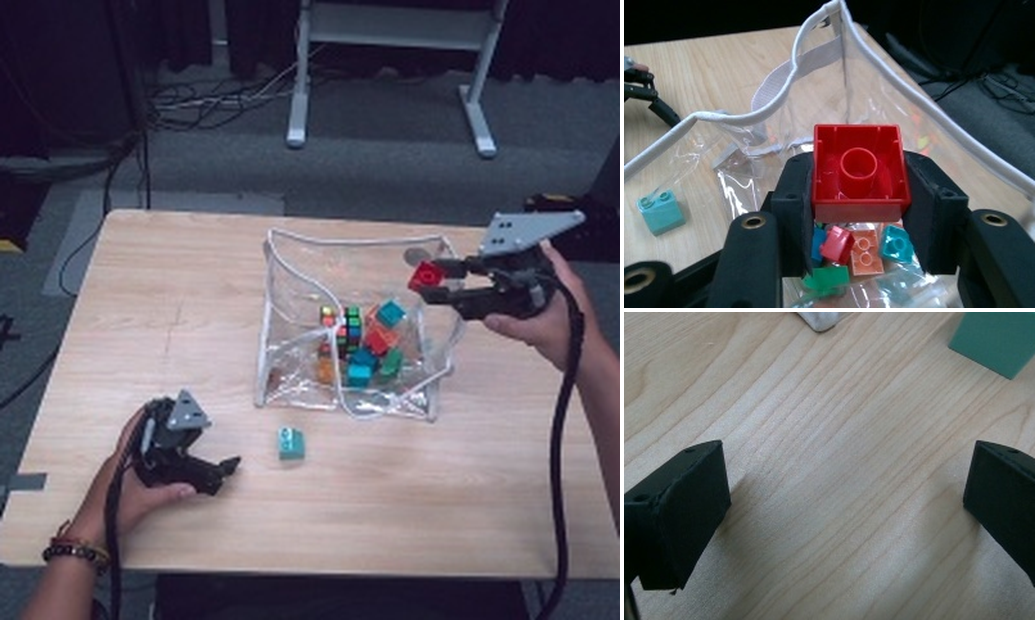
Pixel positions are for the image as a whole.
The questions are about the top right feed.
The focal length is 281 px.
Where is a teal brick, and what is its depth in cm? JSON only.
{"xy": [659, 212], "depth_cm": 28.3}
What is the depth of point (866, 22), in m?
1.449
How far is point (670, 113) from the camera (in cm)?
35.9
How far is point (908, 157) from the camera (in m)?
0.096
